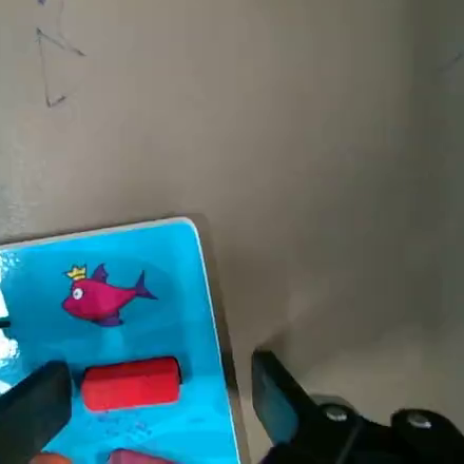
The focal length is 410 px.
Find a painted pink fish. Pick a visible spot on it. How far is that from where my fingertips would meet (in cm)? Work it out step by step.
Where the fingertips would meet: at (164, 355), depth ≈ 15.6 cm
Painted pink fish: at (100, 293), depth ≈ 13.7 cm
Forward = object depth - fingertip depth = 13.7 - 15.6 = -1.9 cm
Right of the fingertips ≈ -2.0 cm
Down from the fingertips ≈ -2.7 cm
Total distance = sqrt(forward^2 + right^2 + down^2) = sqrt((-1.9)^2 + (-2.0)^2 + (-2.7)^2) = 3.9 cm
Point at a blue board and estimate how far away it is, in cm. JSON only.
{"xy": [92, 259], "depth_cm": 13.4}
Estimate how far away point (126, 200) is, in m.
0.131
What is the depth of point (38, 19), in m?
0.118
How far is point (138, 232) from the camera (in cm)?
13.1
